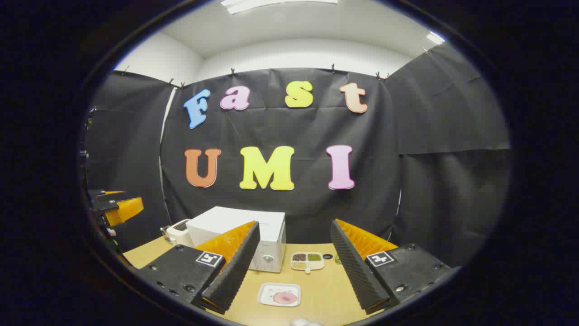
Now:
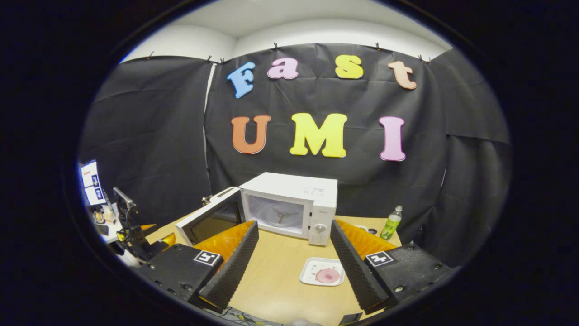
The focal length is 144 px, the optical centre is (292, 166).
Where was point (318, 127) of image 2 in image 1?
[266, 160]
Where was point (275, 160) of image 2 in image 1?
[226, 193]
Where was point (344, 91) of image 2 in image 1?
[292, 121]
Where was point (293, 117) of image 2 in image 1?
[242, 150]
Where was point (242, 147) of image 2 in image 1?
[195, 180]
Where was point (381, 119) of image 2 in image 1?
[328, 149]
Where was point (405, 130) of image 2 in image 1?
[354, 157]
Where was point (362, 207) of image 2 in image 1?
[316, 234]
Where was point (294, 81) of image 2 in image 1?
[244, 112]
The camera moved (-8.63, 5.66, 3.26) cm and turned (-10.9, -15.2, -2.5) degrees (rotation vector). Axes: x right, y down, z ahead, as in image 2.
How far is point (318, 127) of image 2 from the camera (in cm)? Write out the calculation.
Same point in image 1: (266, 160)
Lens distortion: too large to triangulate
Estimated depth ≈ 85.7 cm
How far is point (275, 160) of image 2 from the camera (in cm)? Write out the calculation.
Same point in image 1: (226, 193)
Lens distortion: too large to triangulate
Estimated depth ≈ 94.3 cm
